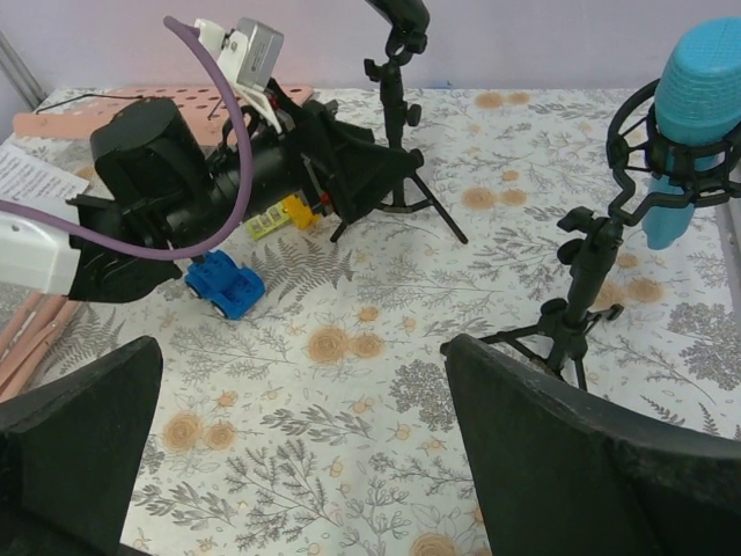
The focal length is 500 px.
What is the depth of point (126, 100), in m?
0.926
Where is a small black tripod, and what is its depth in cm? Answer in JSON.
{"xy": [588, 254], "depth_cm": 32.3}
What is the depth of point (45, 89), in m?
1.027
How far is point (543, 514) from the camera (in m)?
0.089
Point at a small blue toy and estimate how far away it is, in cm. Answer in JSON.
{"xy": [227, 284], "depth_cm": 57.1}
